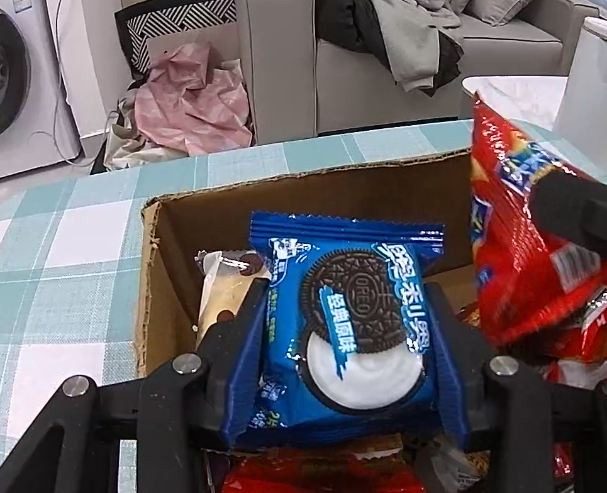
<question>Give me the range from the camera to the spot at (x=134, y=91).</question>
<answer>1747 millimetres.</answer>
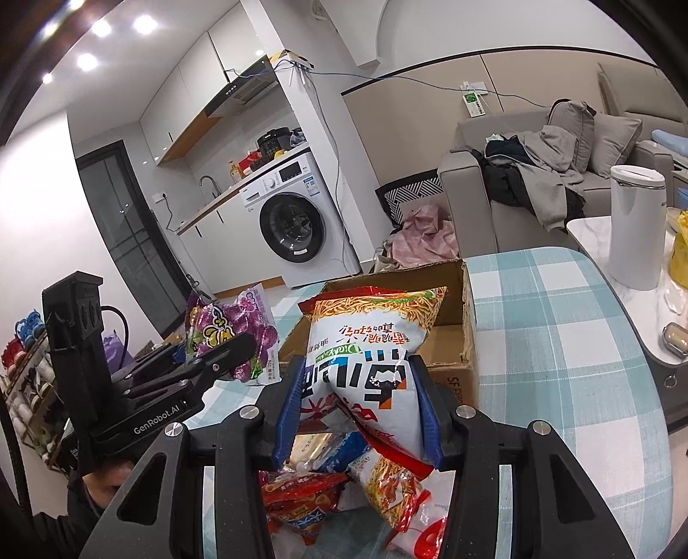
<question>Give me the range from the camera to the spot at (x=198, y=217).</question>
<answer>2182 millimetres.</answer>
